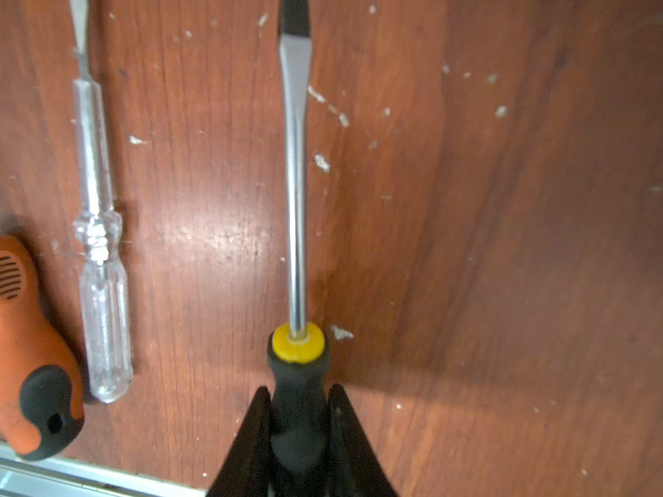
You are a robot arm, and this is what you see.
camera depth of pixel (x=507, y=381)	0.103 m
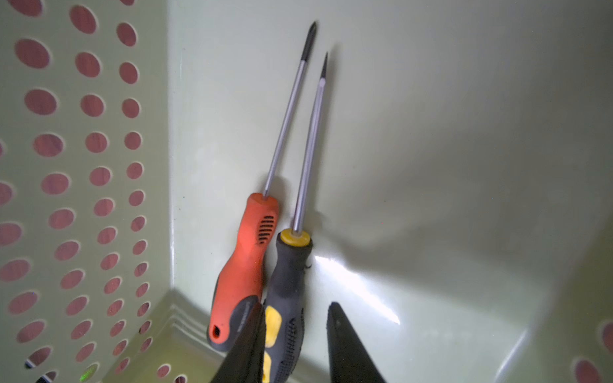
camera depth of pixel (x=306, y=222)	0.113 m
